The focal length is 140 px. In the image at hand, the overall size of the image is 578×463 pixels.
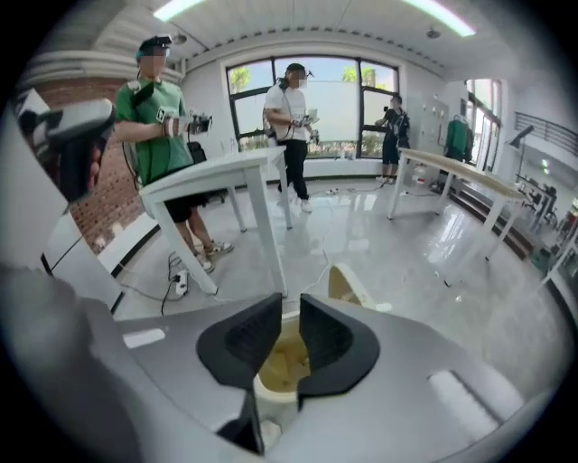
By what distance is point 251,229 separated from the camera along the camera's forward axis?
1.417 metres

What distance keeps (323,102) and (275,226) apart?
253.6cm

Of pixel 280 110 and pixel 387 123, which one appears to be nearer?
pixel 280 110

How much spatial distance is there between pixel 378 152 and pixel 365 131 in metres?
0.556

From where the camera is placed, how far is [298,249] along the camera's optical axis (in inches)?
43.71

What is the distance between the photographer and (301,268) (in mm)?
950

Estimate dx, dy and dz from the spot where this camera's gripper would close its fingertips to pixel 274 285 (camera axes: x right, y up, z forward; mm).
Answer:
(-124, -336, 740)

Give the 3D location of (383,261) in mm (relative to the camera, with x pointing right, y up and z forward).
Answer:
(663, -266, 890)

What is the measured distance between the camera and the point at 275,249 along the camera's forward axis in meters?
0.530

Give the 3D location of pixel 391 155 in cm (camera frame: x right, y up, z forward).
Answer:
(176.9, 128.8, 200.1)

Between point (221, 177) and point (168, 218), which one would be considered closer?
point (221, 177)

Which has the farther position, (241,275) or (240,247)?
(240,247)

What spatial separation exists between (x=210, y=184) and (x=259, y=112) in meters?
2.732

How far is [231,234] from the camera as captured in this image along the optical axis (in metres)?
1.369

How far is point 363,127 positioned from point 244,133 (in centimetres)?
241.2

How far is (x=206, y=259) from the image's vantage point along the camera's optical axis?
1011 millimetres

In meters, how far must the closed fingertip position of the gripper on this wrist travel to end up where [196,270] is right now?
0.810

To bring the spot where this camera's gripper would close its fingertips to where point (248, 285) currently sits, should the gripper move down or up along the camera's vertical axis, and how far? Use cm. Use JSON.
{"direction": "down", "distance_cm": 35.1}

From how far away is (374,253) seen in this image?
3.179ft

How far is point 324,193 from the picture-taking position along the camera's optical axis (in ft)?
6.684

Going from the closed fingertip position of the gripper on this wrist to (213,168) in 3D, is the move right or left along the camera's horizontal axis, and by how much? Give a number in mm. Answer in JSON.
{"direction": "left", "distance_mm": 236}

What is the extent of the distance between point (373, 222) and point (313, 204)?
75.8 centimetres

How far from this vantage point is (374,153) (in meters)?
2.507

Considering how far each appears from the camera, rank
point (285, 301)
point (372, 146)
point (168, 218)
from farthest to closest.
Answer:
point (372, 146) > point (285, 301) > point (168, 218)

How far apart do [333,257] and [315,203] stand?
3.124ft

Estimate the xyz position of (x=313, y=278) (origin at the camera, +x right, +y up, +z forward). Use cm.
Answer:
(13.2, -34.8, 87.1)

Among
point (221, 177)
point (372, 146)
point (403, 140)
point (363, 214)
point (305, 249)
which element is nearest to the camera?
point (221, 177)
